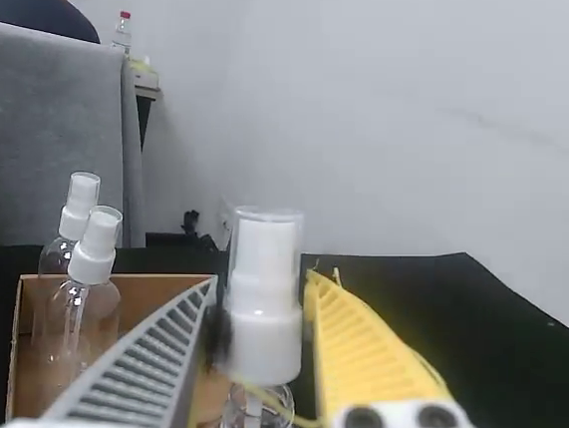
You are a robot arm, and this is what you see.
The spot at pixel <520, 57> sits 804 millimeters from the camera.
Seen from the camera, the spot at pixel <102, 24> lies at a depth of 1628 millimeters.
From where the picture was taken, the spot at pixel <186, 336> is about 106 millimeters away.
The camera is separated from the spot at pixel <467, 151> by 883 millimeters.
The range from the camera to the spot at pixel <399, 117> is 1030 millimeters.
From the viewpoint of this photo, the spot at pixel <405, 106> is 1016 millimeters away.
